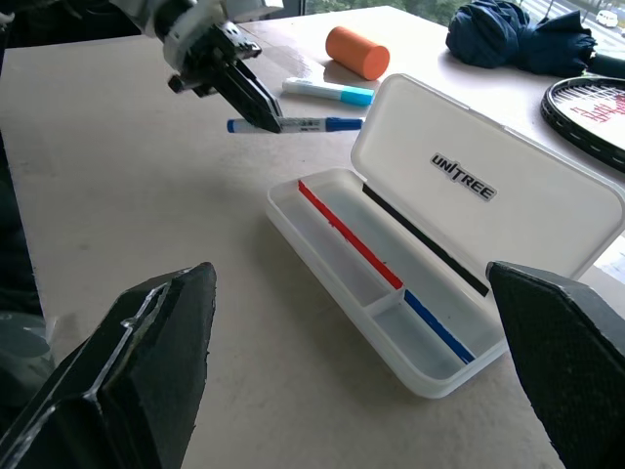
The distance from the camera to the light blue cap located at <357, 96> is 18.2 inches.
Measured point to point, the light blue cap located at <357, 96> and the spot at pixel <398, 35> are 12.5 inches apart.
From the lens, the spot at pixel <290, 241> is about 11.4 inches away.
